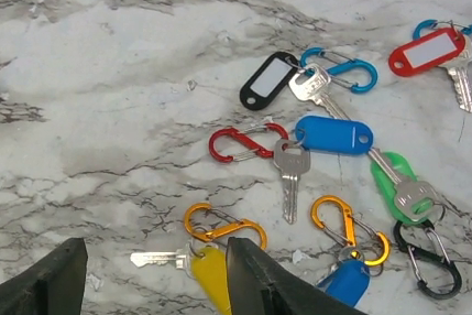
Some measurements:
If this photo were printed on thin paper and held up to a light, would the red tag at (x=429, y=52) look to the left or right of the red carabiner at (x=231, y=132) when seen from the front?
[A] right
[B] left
A

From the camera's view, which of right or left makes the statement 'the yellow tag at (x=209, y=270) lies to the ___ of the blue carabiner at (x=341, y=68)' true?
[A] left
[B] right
A

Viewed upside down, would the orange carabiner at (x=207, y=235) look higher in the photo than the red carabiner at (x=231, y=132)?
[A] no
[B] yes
B

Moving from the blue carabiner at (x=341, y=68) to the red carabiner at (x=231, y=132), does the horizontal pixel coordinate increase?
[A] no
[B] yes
A

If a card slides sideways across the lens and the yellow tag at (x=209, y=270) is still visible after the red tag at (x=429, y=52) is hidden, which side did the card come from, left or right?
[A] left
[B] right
B

